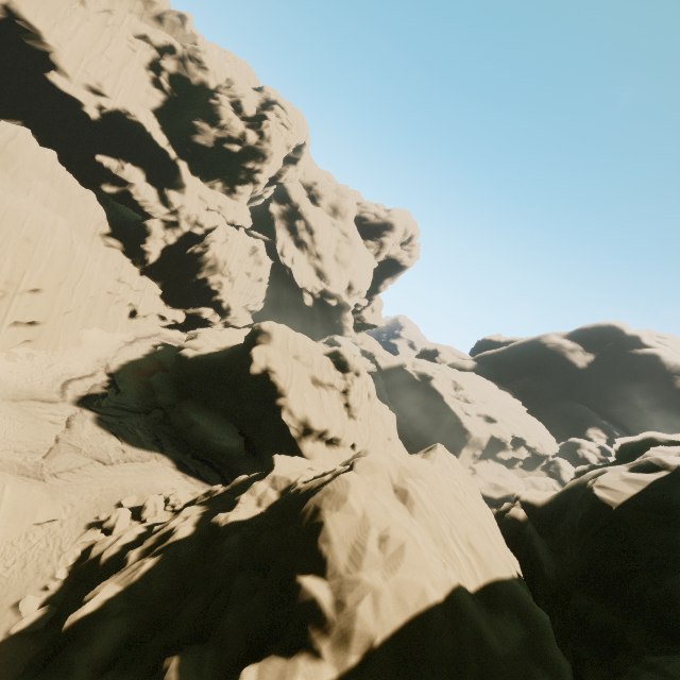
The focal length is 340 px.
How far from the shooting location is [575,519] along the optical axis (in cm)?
1842

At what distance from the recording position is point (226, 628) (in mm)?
9086

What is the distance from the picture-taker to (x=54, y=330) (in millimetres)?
28672

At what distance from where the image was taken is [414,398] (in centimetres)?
6347

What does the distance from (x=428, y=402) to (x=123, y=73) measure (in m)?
64.4

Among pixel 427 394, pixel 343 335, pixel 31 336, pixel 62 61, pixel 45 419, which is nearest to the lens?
pixel 45 419

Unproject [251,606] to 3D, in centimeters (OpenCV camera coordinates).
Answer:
(-248, 744, 950)

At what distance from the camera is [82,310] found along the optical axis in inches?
1281

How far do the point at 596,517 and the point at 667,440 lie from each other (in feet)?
62.5

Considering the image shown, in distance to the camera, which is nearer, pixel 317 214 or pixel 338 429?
pixel 338 429

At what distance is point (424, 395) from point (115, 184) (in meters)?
55.6

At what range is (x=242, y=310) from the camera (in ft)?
192

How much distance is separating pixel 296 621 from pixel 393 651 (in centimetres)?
247

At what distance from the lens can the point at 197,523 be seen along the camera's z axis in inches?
583

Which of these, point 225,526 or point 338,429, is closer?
point 225,526

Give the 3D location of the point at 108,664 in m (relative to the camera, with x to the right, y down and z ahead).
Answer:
(-6.53, 9.17, 9.60)

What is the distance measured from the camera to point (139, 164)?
43281 millimetres

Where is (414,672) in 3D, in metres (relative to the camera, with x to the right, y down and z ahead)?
(1.76, 7.78, 7.97)

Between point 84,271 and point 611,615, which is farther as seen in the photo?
point 84,271

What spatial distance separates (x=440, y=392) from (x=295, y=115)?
51.9 meters

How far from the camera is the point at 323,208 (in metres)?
78.7

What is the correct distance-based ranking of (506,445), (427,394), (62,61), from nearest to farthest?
(62,61)
(506,445)
(427,394)

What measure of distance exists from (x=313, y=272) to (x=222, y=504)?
5618 centimetres
